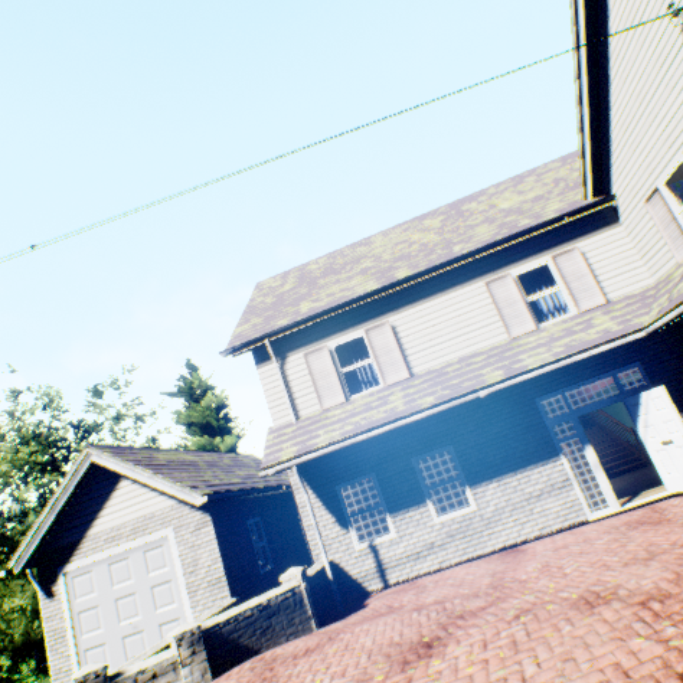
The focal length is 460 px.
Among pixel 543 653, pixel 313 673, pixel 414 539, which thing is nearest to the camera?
pixel 543 653

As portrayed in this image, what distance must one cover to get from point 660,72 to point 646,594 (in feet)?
29.4

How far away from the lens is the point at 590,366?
10.8 meters

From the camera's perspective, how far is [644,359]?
10.6m

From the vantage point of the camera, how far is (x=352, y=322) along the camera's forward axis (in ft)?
40.6

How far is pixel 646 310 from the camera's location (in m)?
10.2

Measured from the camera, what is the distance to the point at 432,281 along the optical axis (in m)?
12.2

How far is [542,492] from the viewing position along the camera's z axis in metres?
10.3

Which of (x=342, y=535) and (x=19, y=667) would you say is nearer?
(x=342, y=535)

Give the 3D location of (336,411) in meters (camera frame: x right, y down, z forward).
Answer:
(-0.10, 1.79, 11.54)

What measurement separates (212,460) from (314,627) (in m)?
9.68

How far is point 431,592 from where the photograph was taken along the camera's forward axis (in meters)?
8.46

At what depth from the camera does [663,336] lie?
10.7 m

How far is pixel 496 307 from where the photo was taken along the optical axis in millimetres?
11539

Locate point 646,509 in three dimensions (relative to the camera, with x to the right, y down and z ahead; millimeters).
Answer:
(6543, 3608, 9497)

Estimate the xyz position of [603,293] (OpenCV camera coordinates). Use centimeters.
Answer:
(641, -115, 1122)

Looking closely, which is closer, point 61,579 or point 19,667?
point 61,579

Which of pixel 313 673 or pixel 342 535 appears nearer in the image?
pixel 313 673

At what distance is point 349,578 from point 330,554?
2.33ft

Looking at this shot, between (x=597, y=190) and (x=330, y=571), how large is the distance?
444 inches

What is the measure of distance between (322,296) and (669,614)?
10801 mm

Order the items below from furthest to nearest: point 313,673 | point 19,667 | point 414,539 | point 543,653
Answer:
point 19,667 > point 414,539 > point 313,673 > point 543,653

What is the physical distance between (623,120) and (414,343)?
6.62 metres
